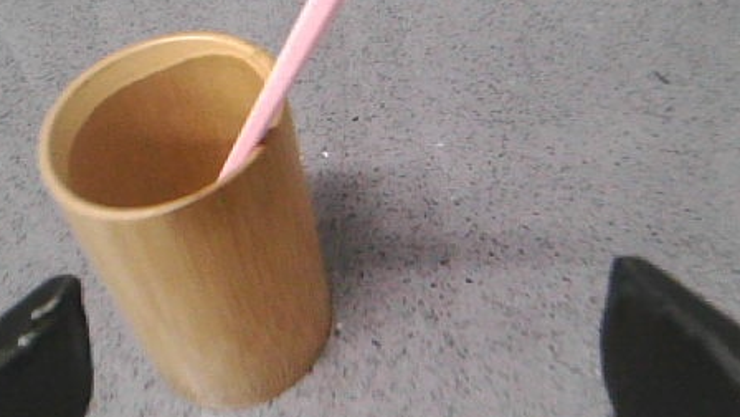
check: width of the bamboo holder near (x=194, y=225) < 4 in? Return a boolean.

True

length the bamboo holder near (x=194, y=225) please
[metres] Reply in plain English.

Measured along its longest side, the bamboo holder near (x=194, y=225) is about 0.146 m.

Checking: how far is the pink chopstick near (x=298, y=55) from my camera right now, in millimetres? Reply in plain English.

Measured from the camera, the pink chopstick near (x=298, y=55) is 208 mm away.

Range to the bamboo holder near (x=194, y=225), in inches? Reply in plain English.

The camera sees the bamboo holder near (x=194, y=225) at a depth of 9.5 in.

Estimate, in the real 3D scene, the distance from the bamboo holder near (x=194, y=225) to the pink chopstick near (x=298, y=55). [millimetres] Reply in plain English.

Measured point to point, the bamboo holder near (x=194, y=225) and the pink chopstick near (x=298, y=55) are 66 mm apart.

